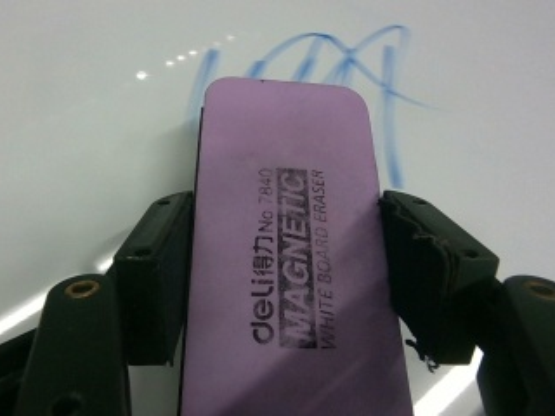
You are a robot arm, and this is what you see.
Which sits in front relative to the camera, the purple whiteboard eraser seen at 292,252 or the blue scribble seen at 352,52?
the purple whiteboard eraser
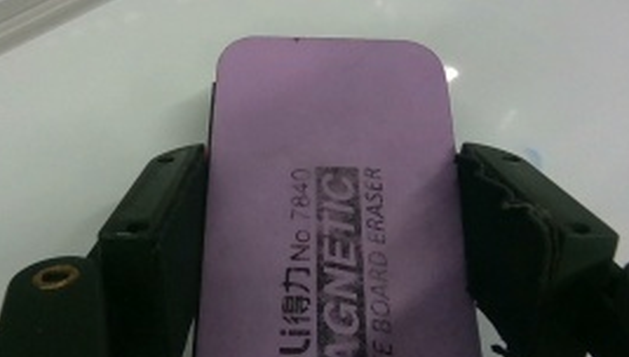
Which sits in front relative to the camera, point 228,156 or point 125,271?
point 125,271
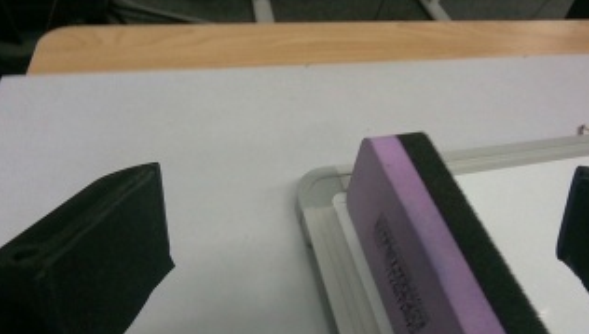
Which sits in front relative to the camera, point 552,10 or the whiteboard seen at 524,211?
the whiteboard seen at 524,211
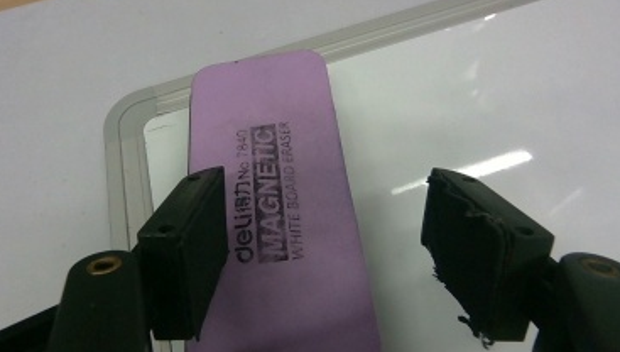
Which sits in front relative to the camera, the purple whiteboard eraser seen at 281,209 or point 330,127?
the purple whiteboard eraser seen at 281,209
